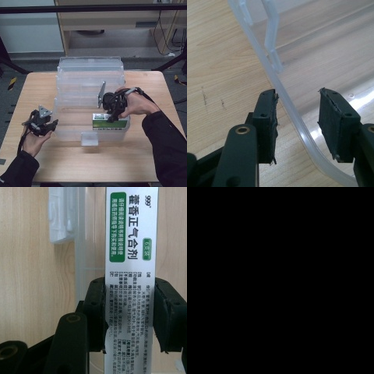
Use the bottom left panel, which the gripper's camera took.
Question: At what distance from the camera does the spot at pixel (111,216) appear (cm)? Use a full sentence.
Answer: From where the picture was taken, the spot at pixel (111,216) is about 9.2 cm away.

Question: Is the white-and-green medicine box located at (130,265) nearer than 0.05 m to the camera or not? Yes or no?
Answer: No

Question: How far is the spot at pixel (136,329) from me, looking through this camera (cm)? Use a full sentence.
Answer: The camera sees the spot at pixel (136,329) at a depth of 9.5 cm.

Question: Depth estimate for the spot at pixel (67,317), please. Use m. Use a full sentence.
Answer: The camera is separated from the spot at pixel (67,317) by 0.074 m.

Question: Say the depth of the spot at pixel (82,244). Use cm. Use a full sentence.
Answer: The distance from the camera to the spot at pixel (82,244) is 23.5 cm.

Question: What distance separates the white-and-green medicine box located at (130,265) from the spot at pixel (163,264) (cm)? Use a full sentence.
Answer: A straight line from the white-and-green medicine box located at (130,265) to the spot at pixel (163,264) would be 15.3 cm long.

